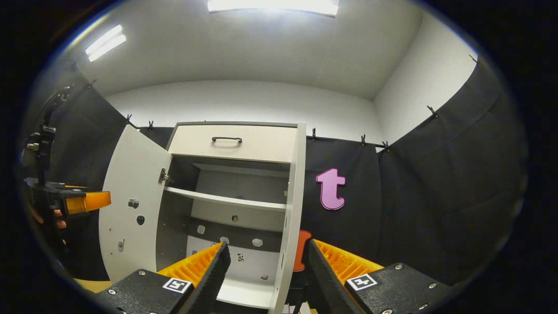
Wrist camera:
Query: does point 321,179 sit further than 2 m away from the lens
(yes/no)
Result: no
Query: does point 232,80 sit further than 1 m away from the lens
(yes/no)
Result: yes
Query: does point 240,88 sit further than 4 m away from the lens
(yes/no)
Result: no
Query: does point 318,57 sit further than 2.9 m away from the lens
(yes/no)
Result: no
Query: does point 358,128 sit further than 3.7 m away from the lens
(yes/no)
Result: no
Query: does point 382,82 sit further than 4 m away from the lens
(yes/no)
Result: no
